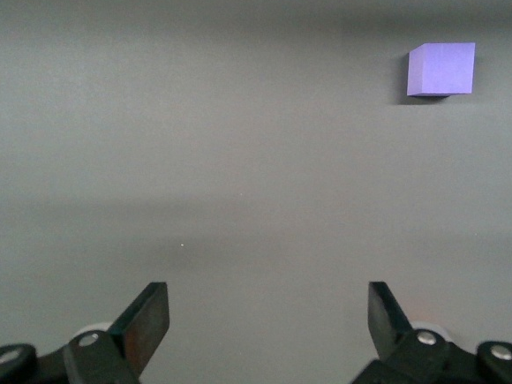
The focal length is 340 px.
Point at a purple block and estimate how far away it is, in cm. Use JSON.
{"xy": [441, 66], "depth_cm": 41.4}
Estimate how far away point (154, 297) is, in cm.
13.8
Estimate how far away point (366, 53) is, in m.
0.471
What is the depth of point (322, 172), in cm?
50.1
